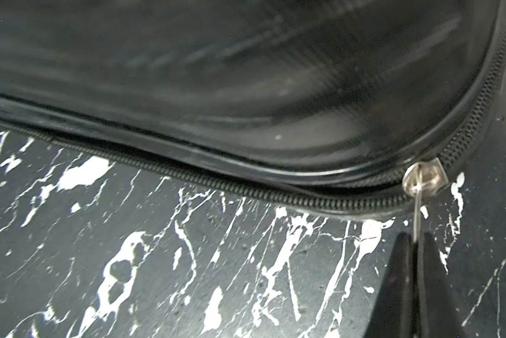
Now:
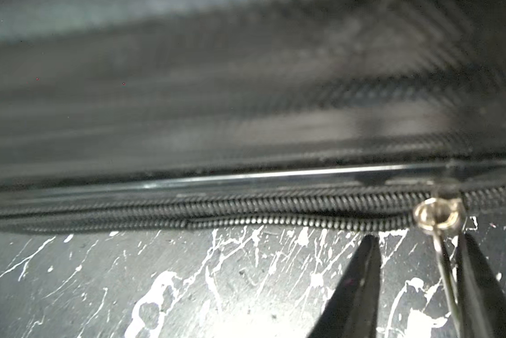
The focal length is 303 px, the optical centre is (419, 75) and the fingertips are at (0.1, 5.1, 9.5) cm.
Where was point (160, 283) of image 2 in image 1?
[130, 243]
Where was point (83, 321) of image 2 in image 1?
[51, 291]
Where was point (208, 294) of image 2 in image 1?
[179, 243]
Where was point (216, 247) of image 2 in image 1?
[183, 203]
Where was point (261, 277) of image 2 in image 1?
[229, 220]
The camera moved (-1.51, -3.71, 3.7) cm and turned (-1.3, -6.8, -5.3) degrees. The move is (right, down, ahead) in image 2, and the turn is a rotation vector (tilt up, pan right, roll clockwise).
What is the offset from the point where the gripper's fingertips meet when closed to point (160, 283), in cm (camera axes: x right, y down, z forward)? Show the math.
Match in image 1: (130, 243)
Lens distortion: small
Without the rotation = (130, 243) rotated by (1.3, 6.8, 5.3) degrees = (183, 196)
Shift in y = 196 - 283 = -87 px
Pixels from centre = 196 - 75 = 121 px
Depth = (focal length × move down - pixels from centre × move ahead) / shift = (303 × (-3.71) - 121 × 3.7) / (-87) = (-1124.13 - 447.7) / (-87) = -1571.83 / (-87) = 18.1 cm
Right of the camera ≈ -15.5 cm
Down from the camera ≈ 11.6 cm
From the fingertips = (right, down, depth) - fingertips = (-15.5, 11.6, 18.1) - (0.1, 5.1, 9.5) = (-15.6, 6.5, 8.6) cm
Would closing now pinch that exact spot? no
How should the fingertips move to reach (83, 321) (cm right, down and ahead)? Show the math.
Match in image 1: (51, 291)
Lens distortion: small
Without the rotation = (51, 291) rotated by (1.3, 6.8, 5.3) degrees = (118, 227)
Shift in y = 227 - 321 = -94 px
Pixels from centre = 227 - 75 = 152 px
Depth = (focal length × move down - pixels from centre × move ahead) / shift = (303 × (-3.71) - 152 × 3.7) / (-94) = (-1124.13 - 562.4) / (-94) = -1686.53 / (-94) = 17.9 cm
Right of the camera ≈ -20.0 cm
Down from the camera ≈ 13.6 cm
From the fingertips = (right, down, depth) - fingertips = (-20.0, 13.6, 17.9) - (0.1, 5.1, 9.5) = (-20.1, 8.5, 8.4) cm
Would closing now pinch that exact spot? no
